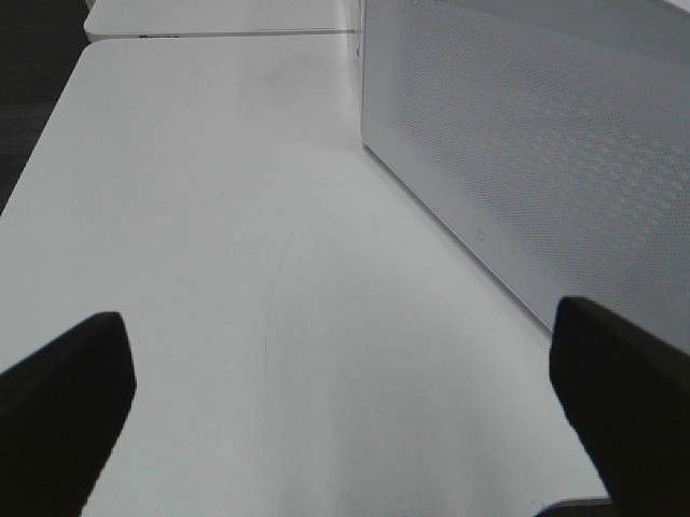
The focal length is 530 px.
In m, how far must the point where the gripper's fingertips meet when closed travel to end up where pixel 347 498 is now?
0.222

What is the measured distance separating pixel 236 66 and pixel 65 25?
1.660m

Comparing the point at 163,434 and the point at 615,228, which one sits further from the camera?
the point at 163,434

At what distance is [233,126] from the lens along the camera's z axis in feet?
1.803

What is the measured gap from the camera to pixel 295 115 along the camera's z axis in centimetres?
55.9

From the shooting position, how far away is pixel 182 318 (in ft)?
1.291

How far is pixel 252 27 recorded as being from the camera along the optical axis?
2.252ft

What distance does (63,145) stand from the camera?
1.756 feet

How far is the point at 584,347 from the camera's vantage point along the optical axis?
0.355 feet

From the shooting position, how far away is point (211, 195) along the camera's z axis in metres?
0.482

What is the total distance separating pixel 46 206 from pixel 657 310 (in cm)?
47.6

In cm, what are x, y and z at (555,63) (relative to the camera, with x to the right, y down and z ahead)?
(11.4, -9.2, 28.6)

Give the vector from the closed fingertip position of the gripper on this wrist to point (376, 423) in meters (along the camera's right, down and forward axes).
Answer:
(0.021, 0.088, 0.216)

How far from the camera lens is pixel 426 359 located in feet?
1.204

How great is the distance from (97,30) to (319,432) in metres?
0.606

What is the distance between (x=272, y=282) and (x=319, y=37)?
382 millimetres

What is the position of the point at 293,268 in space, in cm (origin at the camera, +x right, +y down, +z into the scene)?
(-3.9, 2.7, 42.3)

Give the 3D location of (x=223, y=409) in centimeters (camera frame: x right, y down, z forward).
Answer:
(-7.7, 11.3, 34.5)

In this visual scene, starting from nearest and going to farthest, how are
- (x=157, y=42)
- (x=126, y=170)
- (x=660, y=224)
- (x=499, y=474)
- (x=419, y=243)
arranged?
(x=660, y=224) < (x=499, y=474) < (x=419, y=243) < (x=126, y=170) < (x=157, y=42)

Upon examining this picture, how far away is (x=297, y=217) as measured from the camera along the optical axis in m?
0.461

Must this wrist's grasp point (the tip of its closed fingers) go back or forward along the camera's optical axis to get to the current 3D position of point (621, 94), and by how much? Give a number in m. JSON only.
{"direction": "forward", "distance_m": 0.138}

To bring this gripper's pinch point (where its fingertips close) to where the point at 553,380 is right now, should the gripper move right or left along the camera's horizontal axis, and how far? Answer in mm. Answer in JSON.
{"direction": "right", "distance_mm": 49}

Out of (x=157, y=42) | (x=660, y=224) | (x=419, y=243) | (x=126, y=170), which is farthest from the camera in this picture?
(x=157, y=42)

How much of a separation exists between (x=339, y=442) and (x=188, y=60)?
489 mm

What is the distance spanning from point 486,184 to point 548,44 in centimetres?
11.3

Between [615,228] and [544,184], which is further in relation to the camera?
[544,184]

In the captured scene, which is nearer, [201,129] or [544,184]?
[544,184]
